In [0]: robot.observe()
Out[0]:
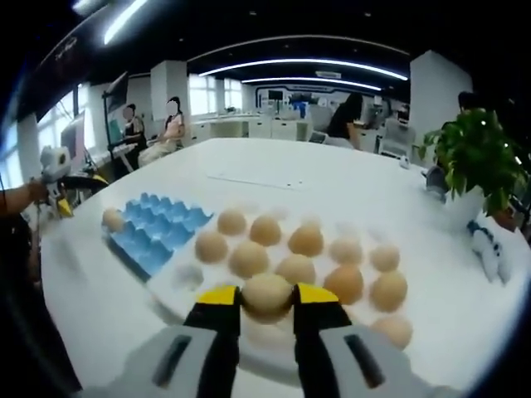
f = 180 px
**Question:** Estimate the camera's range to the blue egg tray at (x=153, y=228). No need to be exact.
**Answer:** 241 millimeters.

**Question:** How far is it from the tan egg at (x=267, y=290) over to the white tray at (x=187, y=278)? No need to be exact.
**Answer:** 110 millimeters.

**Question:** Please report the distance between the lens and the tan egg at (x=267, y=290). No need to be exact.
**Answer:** 100 millimeters.

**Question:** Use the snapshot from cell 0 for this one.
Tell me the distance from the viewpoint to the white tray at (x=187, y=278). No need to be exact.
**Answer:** 162 millimeters.

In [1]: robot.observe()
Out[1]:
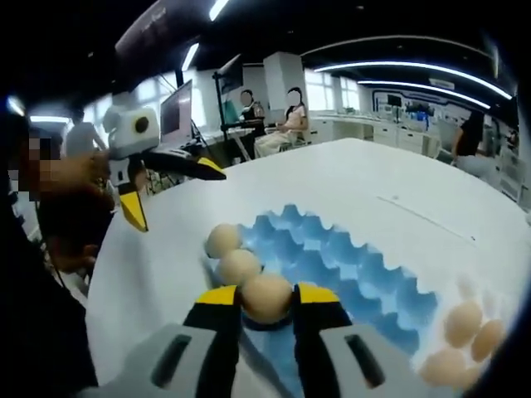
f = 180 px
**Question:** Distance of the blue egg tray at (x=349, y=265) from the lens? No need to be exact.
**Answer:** 138 millimeters.

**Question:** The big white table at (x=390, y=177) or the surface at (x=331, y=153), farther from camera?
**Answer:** The surface at (x=331, y=153).

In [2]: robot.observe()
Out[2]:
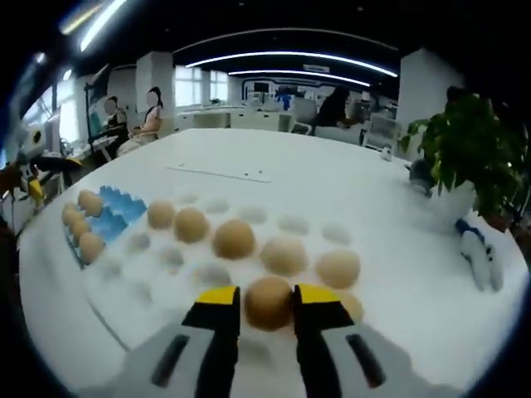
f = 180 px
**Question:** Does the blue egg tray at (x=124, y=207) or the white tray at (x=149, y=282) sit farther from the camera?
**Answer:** The blue egg tray.

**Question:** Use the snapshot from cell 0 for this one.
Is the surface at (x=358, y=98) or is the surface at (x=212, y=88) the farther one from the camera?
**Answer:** The surface at (x=212, y=88).

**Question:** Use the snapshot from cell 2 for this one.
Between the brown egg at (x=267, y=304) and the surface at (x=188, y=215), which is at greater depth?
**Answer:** The surface at (x=188, y=215).

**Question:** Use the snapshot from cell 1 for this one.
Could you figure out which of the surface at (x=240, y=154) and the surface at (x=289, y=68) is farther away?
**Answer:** The surface at (x=289, y=68).

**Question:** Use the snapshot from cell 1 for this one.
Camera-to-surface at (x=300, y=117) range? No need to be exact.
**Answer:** 1986 millimeters.

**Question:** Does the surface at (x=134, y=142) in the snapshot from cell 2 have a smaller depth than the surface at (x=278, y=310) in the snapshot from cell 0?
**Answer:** No.

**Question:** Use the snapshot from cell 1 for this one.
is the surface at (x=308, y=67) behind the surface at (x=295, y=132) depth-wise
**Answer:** Yes.

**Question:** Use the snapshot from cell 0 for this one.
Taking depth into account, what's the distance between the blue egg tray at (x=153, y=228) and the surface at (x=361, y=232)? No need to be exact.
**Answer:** 327 millimeters.

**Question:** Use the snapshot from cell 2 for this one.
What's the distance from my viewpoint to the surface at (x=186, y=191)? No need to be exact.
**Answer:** 317 millimeters.

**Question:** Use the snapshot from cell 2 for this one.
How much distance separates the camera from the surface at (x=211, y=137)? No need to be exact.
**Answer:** 730 millimeters.

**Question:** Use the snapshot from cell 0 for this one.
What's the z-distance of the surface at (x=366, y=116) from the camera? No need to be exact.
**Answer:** 2383 millimeters.

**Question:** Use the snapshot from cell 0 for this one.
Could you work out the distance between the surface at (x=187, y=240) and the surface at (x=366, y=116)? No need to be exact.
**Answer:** 3249 millimeters.

